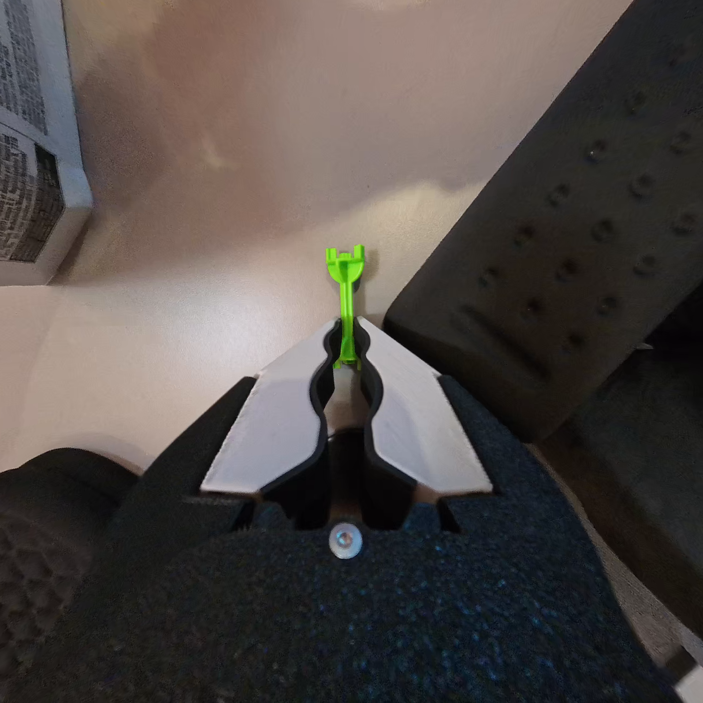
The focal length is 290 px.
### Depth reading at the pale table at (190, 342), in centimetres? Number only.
16.4

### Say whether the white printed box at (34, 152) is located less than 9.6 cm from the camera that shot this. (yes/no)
no

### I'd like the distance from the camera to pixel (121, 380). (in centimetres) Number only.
16.9

